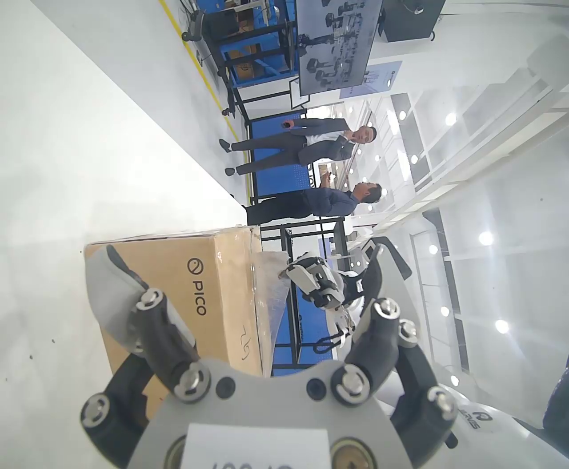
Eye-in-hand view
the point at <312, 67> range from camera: 100.7 in.
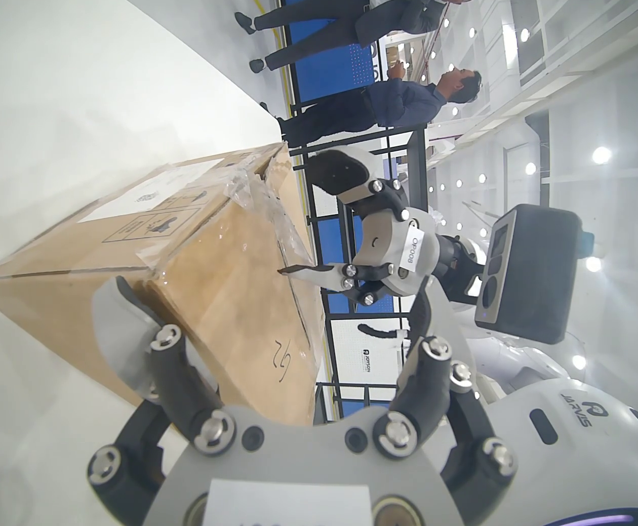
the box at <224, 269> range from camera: 5.4 in.
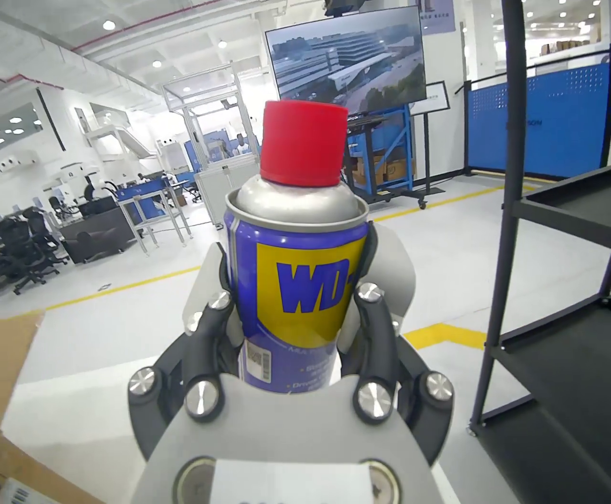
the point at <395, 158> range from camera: 115.5 in.
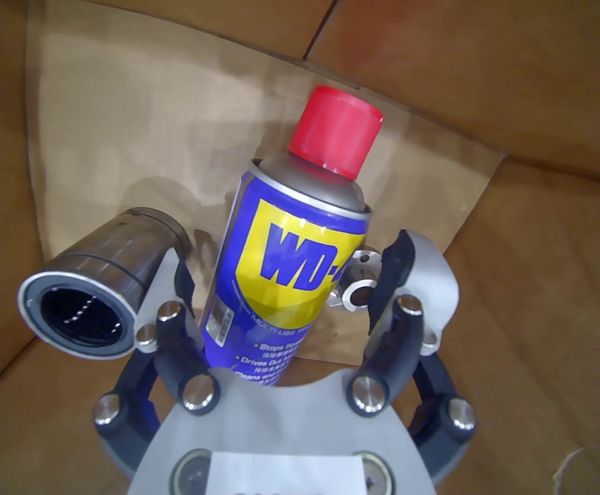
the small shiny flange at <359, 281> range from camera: 5.0 in.
